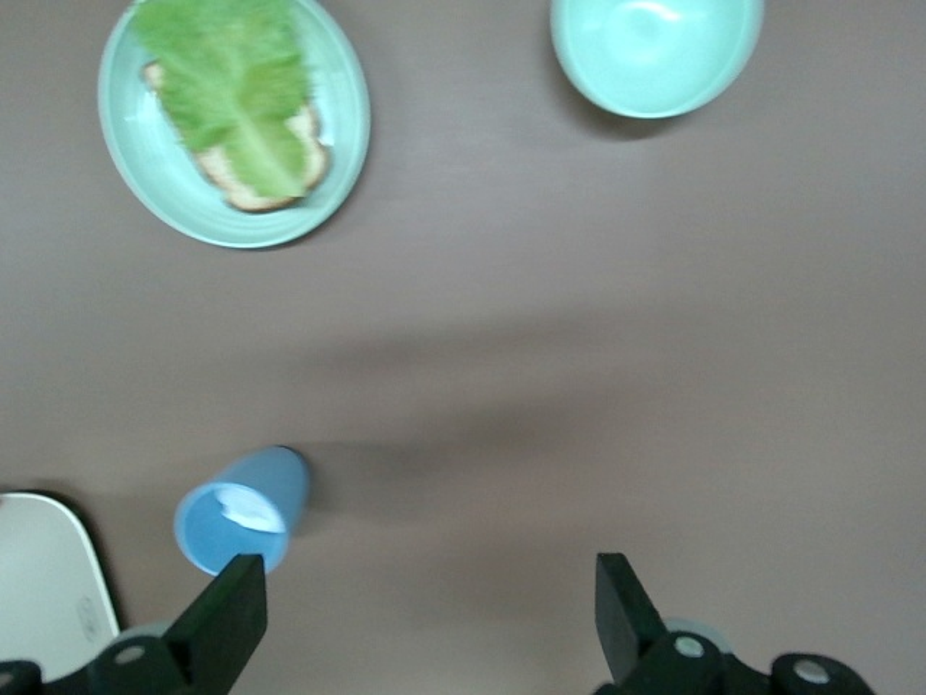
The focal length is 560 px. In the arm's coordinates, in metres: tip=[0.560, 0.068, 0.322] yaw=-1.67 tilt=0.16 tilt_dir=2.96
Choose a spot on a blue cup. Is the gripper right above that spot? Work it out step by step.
Blue cup: at (246, 513)
Where the gripper would land: (460, 332)
Gap right in the picture: about -0.180 m
Gap up in the picture: about -0.141 m
Picture right, in the arm's axes = (cos(yaw), sin(yaw)) = (cos(-1.67), sin(-1.67)) = (-0.099, -0.995)
Picture up, in the arm's axes = (-sin(yaw), cos(yaw)) = (0.995, -0.099)
Move = gap right * picture right + gap up * picture up = -0.180 * (-0.099, -0.995) + (-0.141) * (0.995, -0.099) = (-0.122, 0.193) m
New position = tip + move = (0.560, 0.068) + (-0.122, 0.193) = (0.438, 0.261) m
Length of the move = sqrt((-0.122)^2 + 0.193^2) = 0.228 m
Lined up (within 0.02 m)? 0.228 >= 0.02, so no
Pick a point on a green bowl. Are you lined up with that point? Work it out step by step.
Green bowl: at (647, 58)
Where the gripper would land: (460, 332)
Gap right in the picture: about 0.148 m
Gap up in the picture: about 0.214 m
Picture right, in the arm's axes = (cos(yaw), sin(yaw)) = (cos(-1.67), sin(-1.67)) = (-0.099, -0.995)
Picture up, in the arm's axes = (-sin(yaw), cos(yaw)) = (0.995, -0.099)
Move = gap right * picture right + gap up * picture up = 0.148 * (-0.099, -0.995) + 0.214 * (0.995, -0.099) = (0.198, -0.168) m
New position = tip + move = (0.560, 0.068) + (0.198, -0.168) = (0.758, -0.100) m
Length of the move = sqrt(0.198^2 + (-0.168)^2) = 0.260 m
Lined up (within 0.02 m)? 0.260 >= 0.02, so no
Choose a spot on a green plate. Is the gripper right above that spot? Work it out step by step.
Green plate: at (155, 165)
Where the gripper would land: (460, 332)
Gap right in the picture: about -0.240 m
Gap up in the picture: about 0.141 m
Picture right, in the arm's axes = (cos(yaw), sin(yaw)) = (cos(-1.67), sin(-1.67)) = (-0.099, -0.995)
Picture up, in the arm's axes = (-sin(yaw), cos(yaw)) = (0.995, -0.099)
Move = gap right * picture right + gap up * picture up = -0.240 * (-0.099, -0.995) + 0.141 * (0.995, -0.099) = (0.164, 0.225) m
New position = tip + move = (0.560, 0.068) + (0.164, 0.225) = (0.724, 0.293) m
Length of the move = sqrt(0.164^2 + 0.225^2) = 0.278 m
Lined up (within 0.02 m)? 0.278 >= 0.02, so no
